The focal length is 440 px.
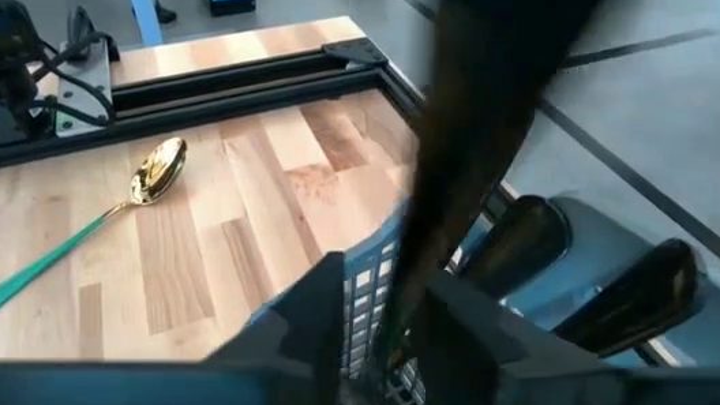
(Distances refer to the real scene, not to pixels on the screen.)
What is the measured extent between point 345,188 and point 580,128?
1.560 meters

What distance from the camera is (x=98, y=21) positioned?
2043 millimetres

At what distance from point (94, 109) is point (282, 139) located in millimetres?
185

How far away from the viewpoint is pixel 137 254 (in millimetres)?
332

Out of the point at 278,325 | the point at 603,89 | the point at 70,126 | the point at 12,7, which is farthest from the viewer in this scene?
the point at 603,89

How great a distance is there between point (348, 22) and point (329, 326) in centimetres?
62.0

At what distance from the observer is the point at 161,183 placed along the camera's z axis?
1.210 feet

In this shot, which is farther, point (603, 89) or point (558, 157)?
point (603, 89)

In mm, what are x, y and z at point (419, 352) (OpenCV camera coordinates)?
(12, 32, 95)

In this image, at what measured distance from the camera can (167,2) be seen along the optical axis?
2.293m

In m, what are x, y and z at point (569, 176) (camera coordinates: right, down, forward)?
(0.691, -0.087, 1.503)

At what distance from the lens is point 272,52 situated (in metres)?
0.557

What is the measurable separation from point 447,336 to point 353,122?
0.400 m

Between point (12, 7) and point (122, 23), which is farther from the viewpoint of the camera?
point (122, 23)

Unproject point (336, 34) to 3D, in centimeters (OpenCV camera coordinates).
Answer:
(-3.3, -22.8, 59.6)

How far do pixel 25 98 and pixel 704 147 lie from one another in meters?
1.993

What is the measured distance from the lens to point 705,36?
7.496 ft

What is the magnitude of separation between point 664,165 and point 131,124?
171.2 cm

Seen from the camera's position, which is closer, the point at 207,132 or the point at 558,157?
the point at 207,132

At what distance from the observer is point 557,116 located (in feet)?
5.700

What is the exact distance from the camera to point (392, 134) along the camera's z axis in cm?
45.4

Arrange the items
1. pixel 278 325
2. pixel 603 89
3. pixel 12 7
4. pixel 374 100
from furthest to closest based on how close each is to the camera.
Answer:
pixel 603 89 > pixel 374 100 > pixel 12 7 > pixel 278 325

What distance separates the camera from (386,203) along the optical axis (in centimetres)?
38.6
